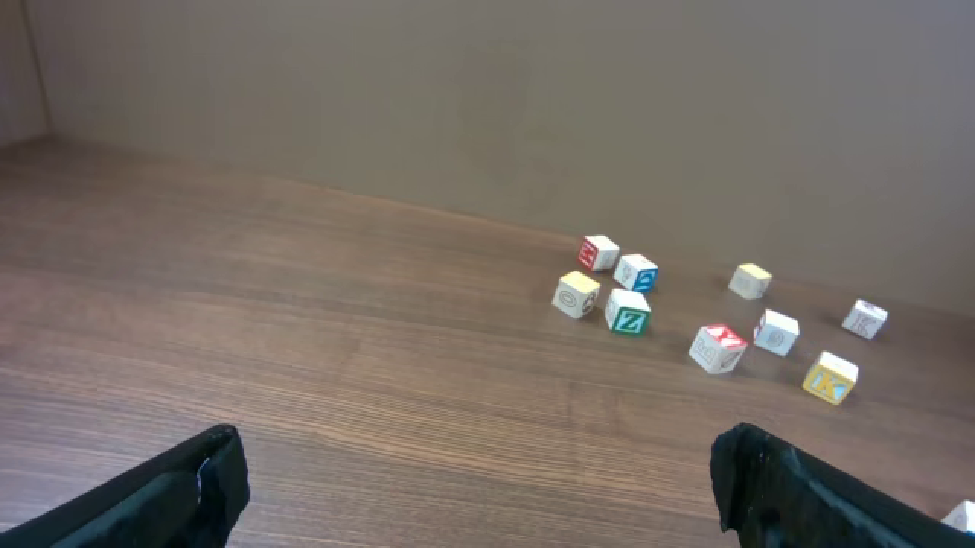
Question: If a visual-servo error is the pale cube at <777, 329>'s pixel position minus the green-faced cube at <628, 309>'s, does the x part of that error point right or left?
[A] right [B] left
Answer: [A]

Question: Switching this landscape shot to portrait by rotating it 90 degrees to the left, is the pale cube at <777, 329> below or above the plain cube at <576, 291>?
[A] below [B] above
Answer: [B]

